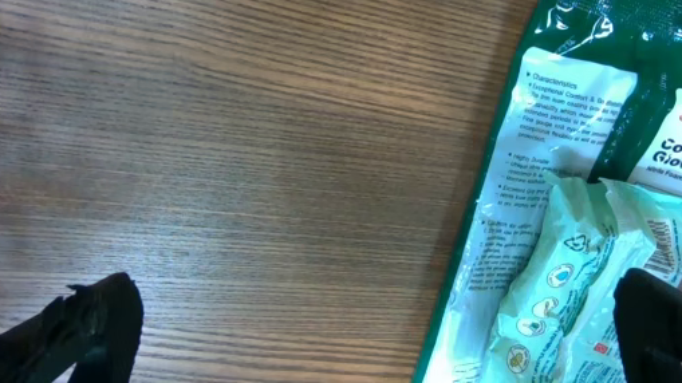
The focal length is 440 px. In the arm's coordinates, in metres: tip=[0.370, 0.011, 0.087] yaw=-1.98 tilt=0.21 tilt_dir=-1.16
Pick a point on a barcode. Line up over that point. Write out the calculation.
Barcode: at (662, 261)
Where the gripper would land: (353, 152)
Gap right in the image ≈ 0.129 m
Gap up in the image ≈ -0.041 m
Image right, in the arm's axes = (cos(yaw), sin(yaw)) = (cos(-1.98), sin(-1.98)) = (-0.398, -0.917)
Image up, in the arm's axes = (-sin(yaw), cos(yaw)) = (0.917, -0.398)
Move = gap right × image right + gap up × image up = 0.129 × (-0.398, -0.917) + (-0.041) × (0.917, -0.398) = (-0.089, -0.102) m
Target = tip + move = (0.370, 0.011) + (-0.089, -0.102) = (0.281, -0.091) m
Distance to move = √((-0.089)² + (-0.102)²) = 0.135 m
Lined up before moving (within 0.02 m)? 0.135 ≥ 0.02, so no
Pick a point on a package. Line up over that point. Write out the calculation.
Package: at (653, 77)
Where the gripper would land: (353, 152)
Gap right in the image ≈ 0.127 m
Gap up in the image ≈ 0.034 m
Image right, in the arm's axes = (cos(yaw), sin(yaw)) = (cos(-1.98), sin(-1.98)) = (-0.398, -0.917)
Image up, in the arm's axes = (-sin(yaw), cos(yaw)) = (0.917, -0.398)
Move = gap right × image right + gap up × image up = 0.127 × (-0.398, -0.917) + 0.034 × (0.917, -0.398) = (-0.019, -0.130) m
Target = tip + move = (0.370, 0.011) + (-0.019, -0.130) = (0.351, -0.119) m
Distance to move = √((-0.019)² + (-0.130)²) = 0.131 m
Lined up before moving (within 0.02 m)? 0.131 ≥ 0.02, so no
